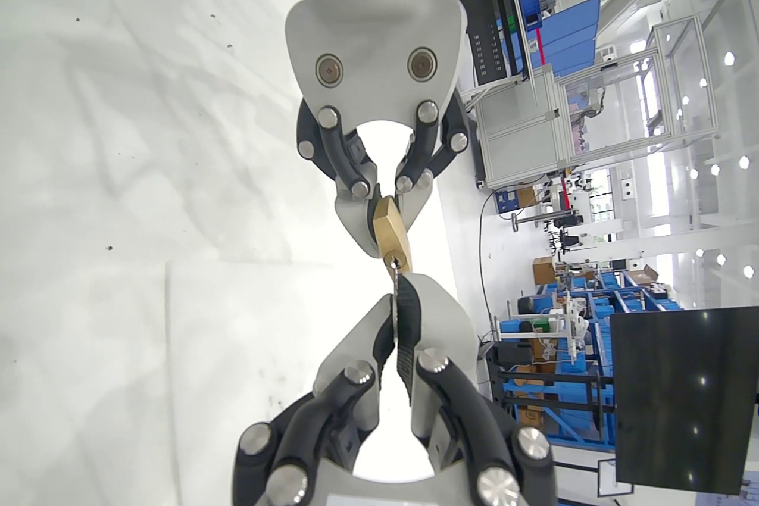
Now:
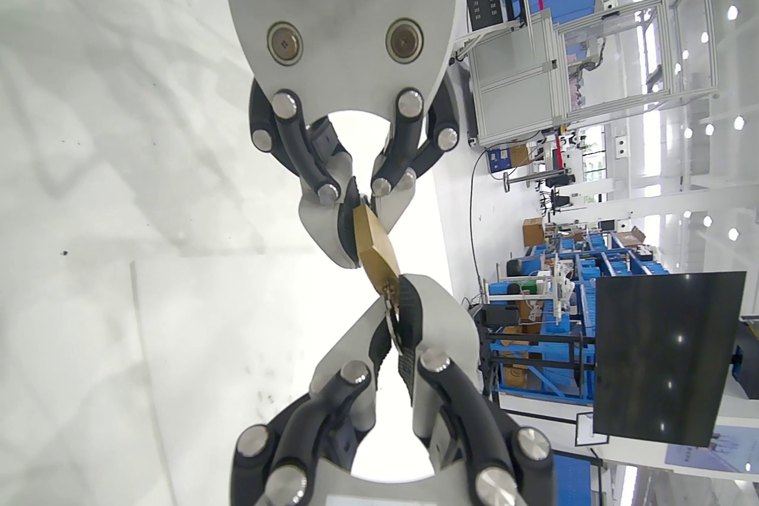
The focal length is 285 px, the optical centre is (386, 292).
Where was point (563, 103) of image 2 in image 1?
[567, 148]
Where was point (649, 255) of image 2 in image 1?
[664, 293]
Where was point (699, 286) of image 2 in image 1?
[717, 322]
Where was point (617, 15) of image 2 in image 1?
[616, 66]
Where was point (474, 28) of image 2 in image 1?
[480, 83]
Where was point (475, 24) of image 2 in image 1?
[481, 79]
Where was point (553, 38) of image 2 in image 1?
[554, 89]
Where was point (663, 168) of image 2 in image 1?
[671, 208]
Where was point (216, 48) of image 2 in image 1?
[256, 85]
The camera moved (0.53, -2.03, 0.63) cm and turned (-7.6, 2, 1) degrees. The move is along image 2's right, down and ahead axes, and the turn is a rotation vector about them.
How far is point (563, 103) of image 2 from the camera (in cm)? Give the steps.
Same point in image 1: (567, 148)
Lens distortion: too large to triangulate
Depth by eye ≈ 251.9 cm
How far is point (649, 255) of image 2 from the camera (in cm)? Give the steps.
Same point in image 1: (664, 293)
Lens distortion: too large to triangulate
Depth by eye ≈ 427.6 cm
